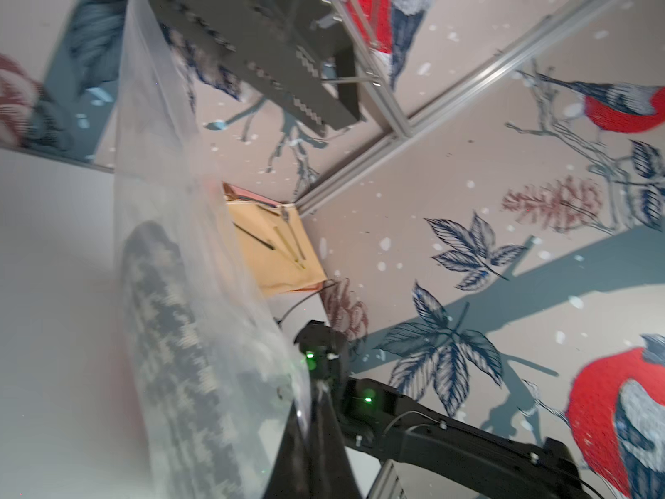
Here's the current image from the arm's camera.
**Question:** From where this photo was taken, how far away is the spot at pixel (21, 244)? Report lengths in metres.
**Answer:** Somewhere near 0.31 meters.

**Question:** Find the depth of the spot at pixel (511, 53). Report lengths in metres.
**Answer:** The spot at pixel (511, 53) sits about 0.67 meters away.

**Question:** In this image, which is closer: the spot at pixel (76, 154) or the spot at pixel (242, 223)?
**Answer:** The spot at pixel (76, 154) is nearer.

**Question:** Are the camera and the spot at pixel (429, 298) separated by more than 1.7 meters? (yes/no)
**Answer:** No.

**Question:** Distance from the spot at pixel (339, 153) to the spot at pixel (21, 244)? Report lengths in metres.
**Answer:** roughly 0.71 meters

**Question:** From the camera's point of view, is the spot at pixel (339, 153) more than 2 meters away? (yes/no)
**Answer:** No.

